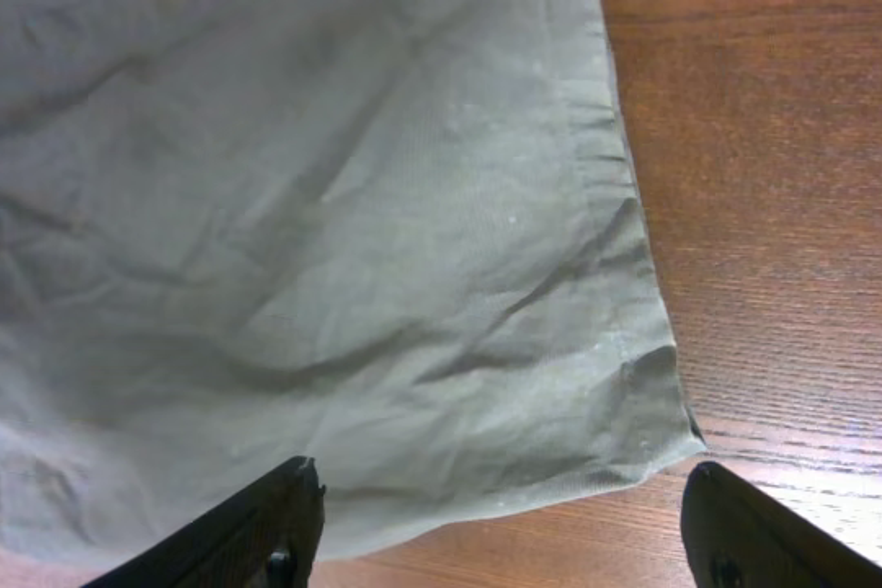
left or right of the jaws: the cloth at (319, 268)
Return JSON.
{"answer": "left"}
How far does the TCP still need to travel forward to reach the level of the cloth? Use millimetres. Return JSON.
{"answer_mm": 149}
